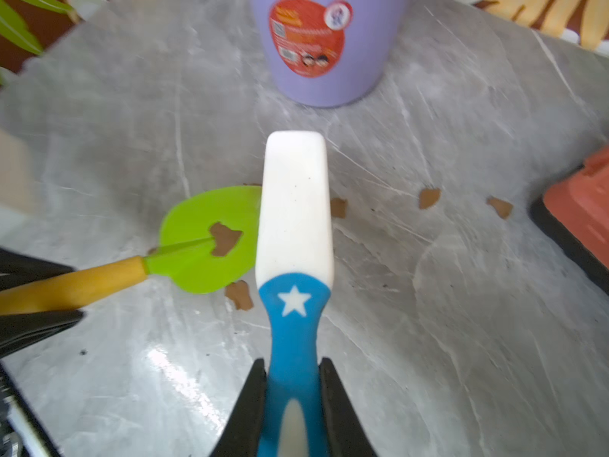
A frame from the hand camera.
### Next, the distance between point 162,377 and the brush at 294,198.
(1) 3.6 cm
(2) 23.8 cm
(3) 12.7 cm
(4) 6.8 cm
(2) 23.8 cm

### Measure how far point 210,302 and point 554,377 are from each other.
(1) 32.5 cm
(2) 15.0 cm
(1) 32.5 cm

### What's the distance between point 245,74 and point 539,300?
(1) 196.0 cm
(2) 42.4 cm
(3) 91.2 cm
(2) 42.4 cm

### Any idea how far point 369,105 is from point 108,416?
(1) 93.2 cm
(2) 201.0 cm
(3) 43.2 cm
(3) 43.2 cm

### If I'm looking through this camera, how far away is the brush at 294,198?
(1) 12.4 cm
(2) 21.1 cm
(3) 4.3 cm
(4) 7.3 cm
(1) 12.4 cm

